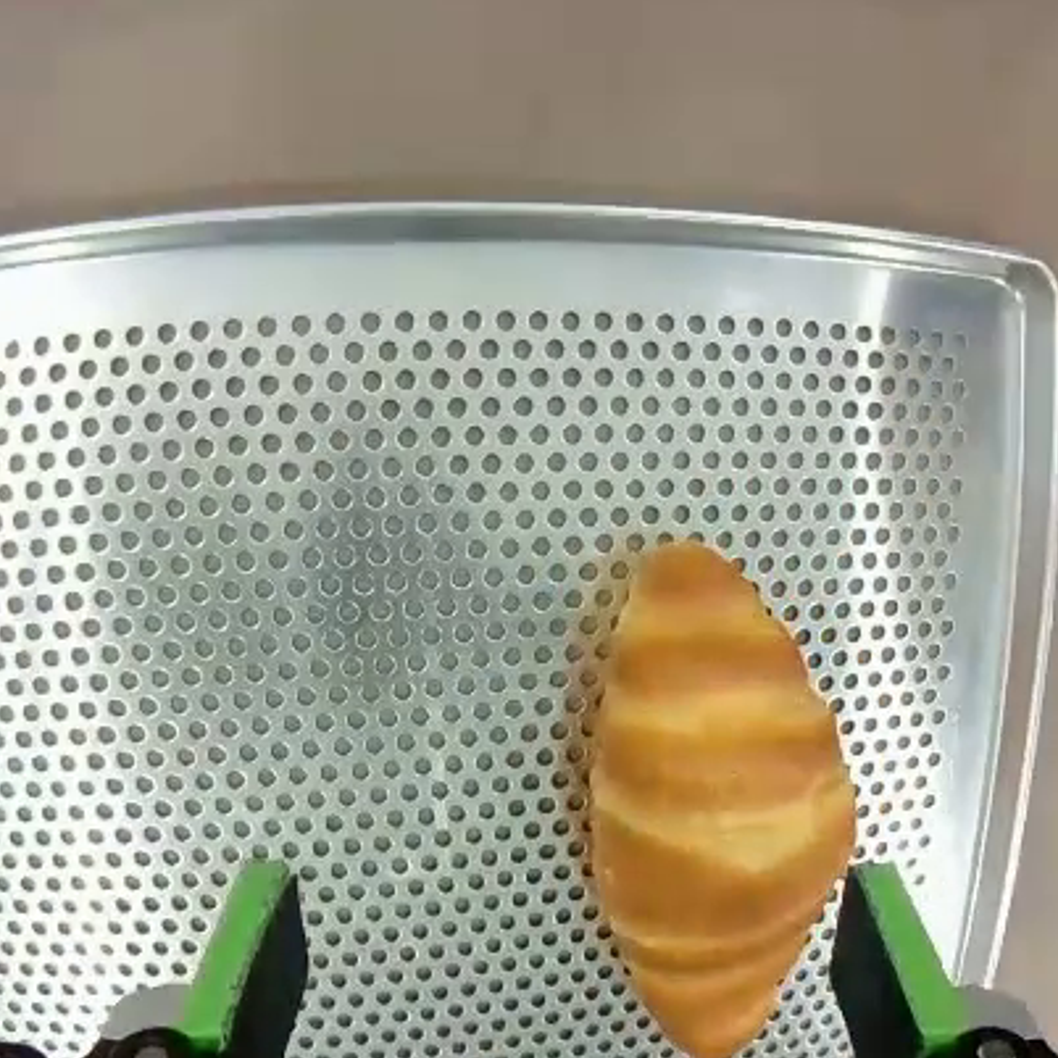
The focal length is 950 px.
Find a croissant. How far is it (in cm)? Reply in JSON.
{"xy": [714, 793], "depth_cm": 20.9}
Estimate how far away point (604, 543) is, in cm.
24.0
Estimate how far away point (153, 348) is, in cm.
20.5
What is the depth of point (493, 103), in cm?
21.0
